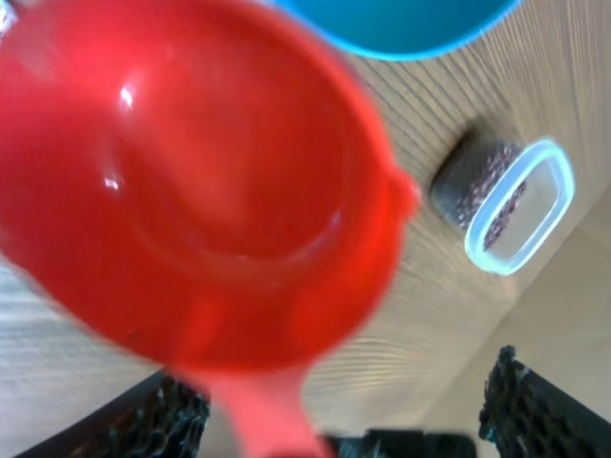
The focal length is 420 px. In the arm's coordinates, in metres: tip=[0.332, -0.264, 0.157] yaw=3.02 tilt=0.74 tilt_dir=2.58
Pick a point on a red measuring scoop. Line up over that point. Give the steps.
Red measuring scoop: at (115, 112)
Going straight down, the gripper lands at: (126, 112)
Offset right in the picture: about -0.016 m
Offset up in the picture: about 0.038 m
Picture right, in the arm's axes = (cos(yaw), sin(yaw)) = (cos(3.02), sin(3.02)) = (-0.993, 0.121)
Picture up, in the arm's axes = (-sin(yaw), cos(yaw)) = (-0.121, -0.993)
Move = offset right * picture right + offset up * picture up = -0.016 * (-0.993, 0.121) + 0.038 * (-0.121, -0.993) = (0.011, -0.040) m
Goal = tip + move = (0.332, -0.264) + (0.011, -0.040) = (0.343, -0.304) m
Length of the move = sqrt(0.011^2 + (-0.040)^2) = 0.041 m
Already lined up (within 0.02 m)? 0.041 >= 0.02, so no
